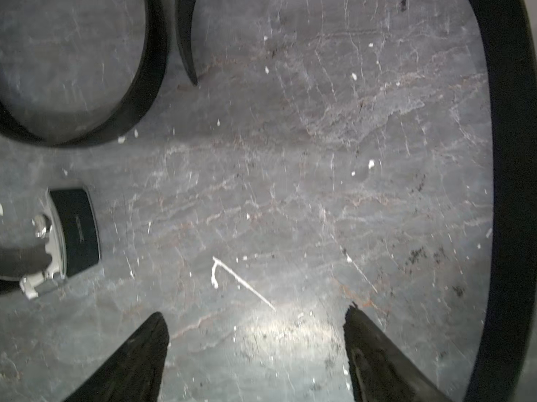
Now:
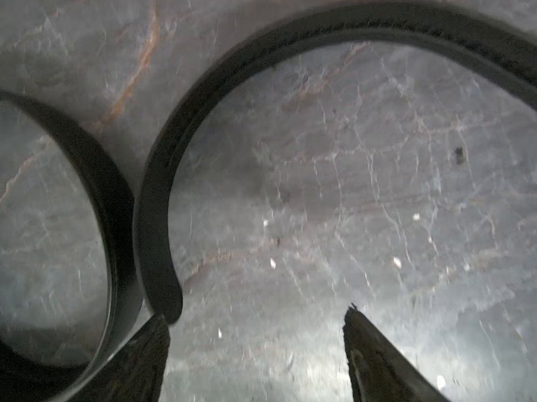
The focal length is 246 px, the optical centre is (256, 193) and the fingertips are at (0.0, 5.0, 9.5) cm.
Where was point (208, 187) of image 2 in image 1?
[225, 5]
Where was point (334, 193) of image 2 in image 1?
[317, 22]
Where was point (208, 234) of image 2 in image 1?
[220, 42]
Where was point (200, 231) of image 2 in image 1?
[214, 39]
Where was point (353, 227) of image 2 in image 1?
[328, 48]
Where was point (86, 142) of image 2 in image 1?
out of view
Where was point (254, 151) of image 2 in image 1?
out of view
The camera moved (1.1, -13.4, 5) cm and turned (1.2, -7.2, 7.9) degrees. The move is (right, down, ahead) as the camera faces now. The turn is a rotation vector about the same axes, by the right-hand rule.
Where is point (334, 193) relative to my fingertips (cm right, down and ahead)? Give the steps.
In image 1: (317, 22)
Lens distortion: small
With the camera's turn undone = (317, 22) rotated by (-1.2, 7.2, -7.9) degrees = (325, 15)
Disparity in y = 15 - 193 = -178 px
Pixels from centre = 15 - 193 = -178 px
Depth = (focal length * move down - pixels from centre * move ahead) / disparity = (246 * (-13.4) - (-178) * 5) / (-178) = (-3296.4 - (-890)) / (-178) = -2406.4 / (-178) = 13.5 cm
Right of the camera = (x - centre x) * depth / focal length = (334 - 256) * 13.5 / 246 = 4.3 cm
Down from the camera = (y - centre y) * depth / focal length = (193 - 193) * 13.5 / 246 = 0.0 cm
From the fingertips = (right, down, depth) - fingertips = (4.3, 0.0, 13.5) - (0.0, 5.0, 9.5) = (4.3, -5.0, 4.0) cm
Would closing now pinch that exact spot? no
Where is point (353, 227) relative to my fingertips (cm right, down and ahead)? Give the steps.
In image 1: (328, 48)
Lens distortion: small
With the camera's turn undone = (328, 48) rotated by (-1.2, 7.2, -7.9) degrees = (340, 38)
Disparity in y = 38 - 227 = -189 px
Pixels from centre = 38 - 193 = -155 px
Depth = (focal length * move down - pixels from centre * move ahead) / disparity = (246 * (-13.4) - (-155) * 5) / (-189) = (-3296.4 - (-775)) / (-189) = -2521.4 / (-189) = 13.3 cm
Right of the camera = (x - centre x) * depth / focal length = (353 - 256) * 13.3 / 246 = 5.2 cm
Down from the camera = (y - centre y) * depth / focal length = (227 - 193) * 13.3 / 246 = 1.8 cm
From the fingertips = (right, down, depth) - fingertips = (5.2, 1.8, 13.3) - (0.0, 5.0, 9.5) = (5.2, -3.2, 3.8) cm
Would closing now pinch that exact spot? no
